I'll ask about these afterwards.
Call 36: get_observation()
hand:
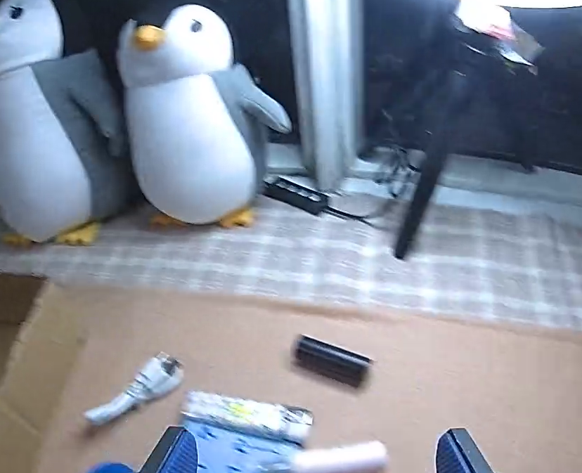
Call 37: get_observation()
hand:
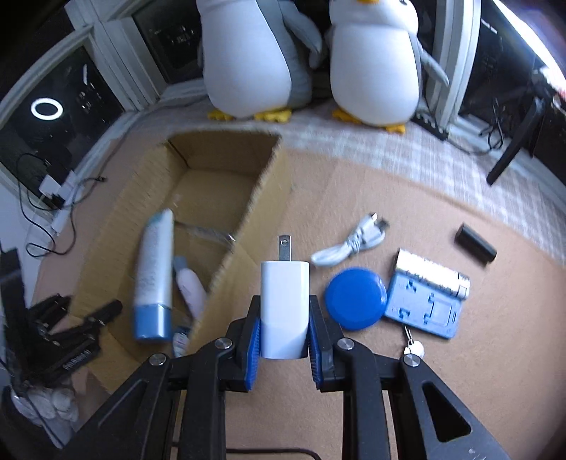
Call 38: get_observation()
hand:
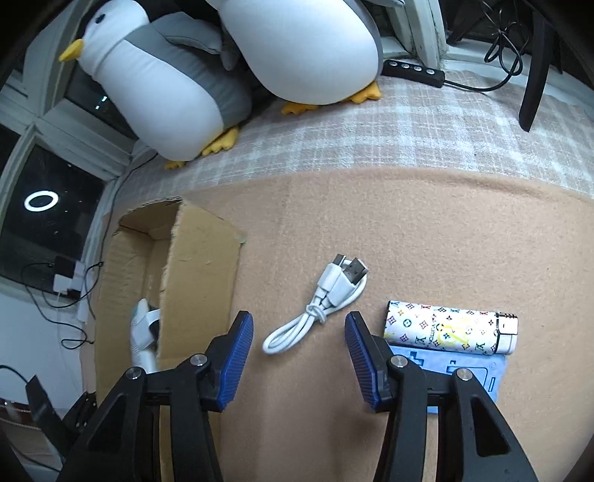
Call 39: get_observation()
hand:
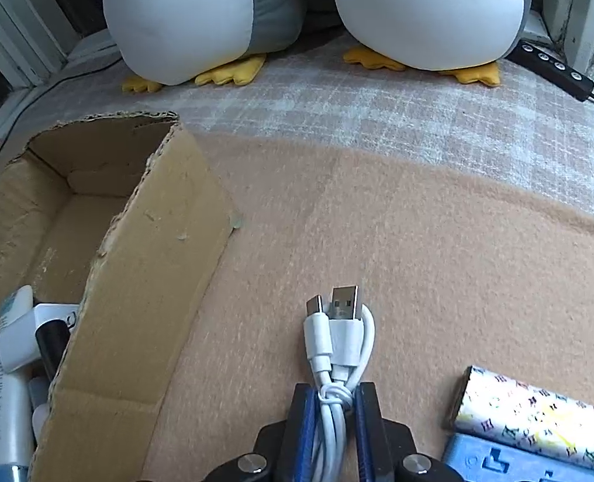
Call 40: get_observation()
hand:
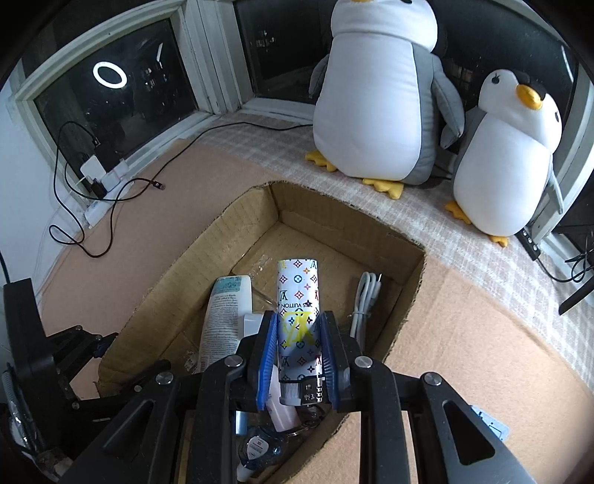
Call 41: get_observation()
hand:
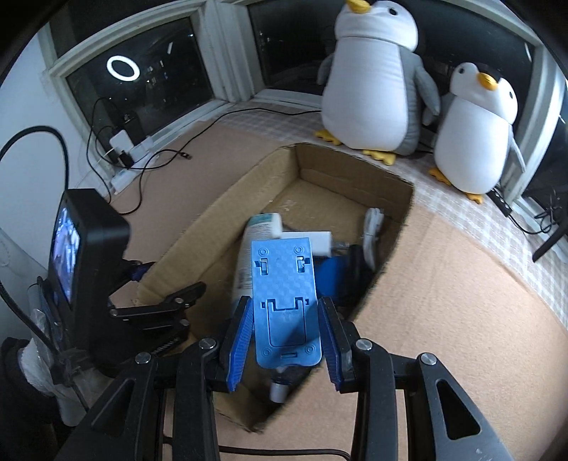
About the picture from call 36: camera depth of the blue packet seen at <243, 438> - 24.2 centimeters
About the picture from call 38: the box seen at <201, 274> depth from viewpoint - 14.0 centimeters
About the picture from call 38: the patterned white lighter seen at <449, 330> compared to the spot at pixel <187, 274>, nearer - the patterned white lighter seen at <449, 330>
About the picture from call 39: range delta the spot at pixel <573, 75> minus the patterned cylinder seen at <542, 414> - 8.6 centimeters
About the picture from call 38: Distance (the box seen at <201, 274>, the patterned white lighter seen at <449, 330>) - 15.1 centimeters
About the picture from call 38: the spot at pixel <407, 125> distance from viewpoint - 14.9 centimeters
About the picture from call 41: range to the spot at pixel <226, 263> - 24.1 centimeters
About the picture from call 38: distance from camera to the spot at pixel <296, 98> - 17.8 centimeters
